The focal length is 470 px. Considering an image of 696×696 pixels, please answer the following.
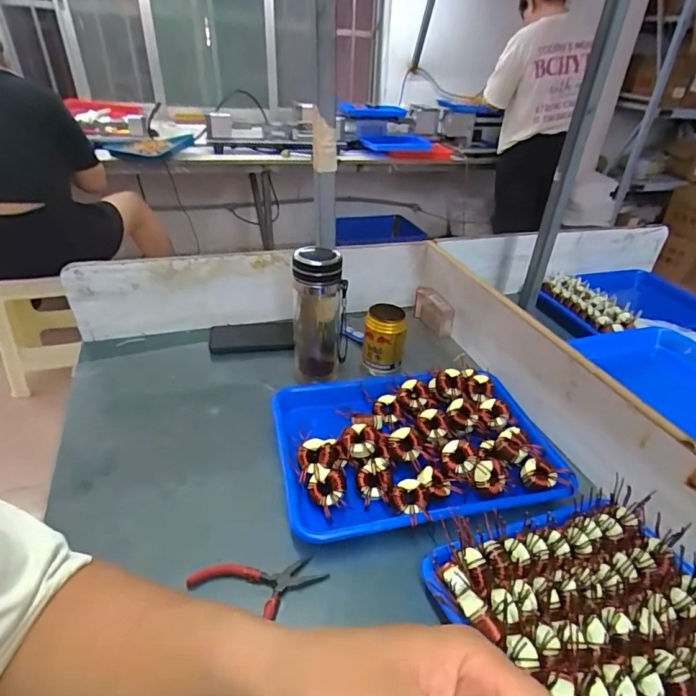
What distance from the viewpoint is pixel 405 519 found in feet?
1.53

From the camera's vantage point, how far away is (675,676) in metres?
0.32

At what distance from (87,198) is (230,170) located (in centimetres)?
82.9

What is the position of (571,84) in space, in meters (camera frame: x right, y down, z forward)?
(1.076, -1.256, 2.287)

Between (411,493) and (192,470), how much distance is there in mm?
269

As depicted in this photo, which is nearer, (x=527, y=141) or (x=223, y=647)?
(x=223, y=647)

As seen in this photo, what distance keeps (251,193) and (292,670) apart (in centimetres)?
284.5

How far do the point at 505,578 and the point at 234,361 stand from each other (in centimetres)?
52.8

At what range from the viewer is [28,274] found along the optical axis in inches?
70.43

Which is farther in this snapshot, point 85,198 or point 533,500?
point 85,198

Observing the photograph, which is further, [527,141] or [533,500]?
[527,141]

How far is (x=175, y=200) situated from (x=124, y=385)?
2242mm

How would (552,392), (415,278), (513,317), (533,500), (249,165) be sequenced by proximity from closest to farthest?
1. (533,500)
2. (552,392)
3. (513,317)
4. (415,278)
5. (249,165)

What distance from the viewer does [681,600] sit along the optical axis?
380 mm

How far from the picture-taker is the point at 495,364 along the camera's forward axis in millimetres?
752

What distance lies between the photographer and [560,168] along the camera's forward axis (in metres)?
0.81

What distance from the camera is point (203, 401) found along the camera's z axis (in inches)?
26.65

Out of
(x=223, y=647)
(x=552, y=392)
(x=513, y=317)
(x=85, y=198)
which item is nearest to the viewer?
(x=223, y=647)

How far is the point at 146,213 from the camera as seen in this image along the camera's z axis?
2239 mm

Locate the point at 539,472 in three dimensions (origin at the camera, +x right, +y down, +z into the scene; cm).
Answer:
(22.3, 14.6, 52.4)

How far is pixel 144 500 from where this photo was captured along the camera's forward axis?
0.53 meters

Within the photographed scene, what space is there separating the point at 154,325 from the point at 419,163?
2.34m

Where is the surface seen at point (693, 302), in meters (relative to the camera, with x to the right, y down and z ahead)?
(0.741, -0.097, 0.973)
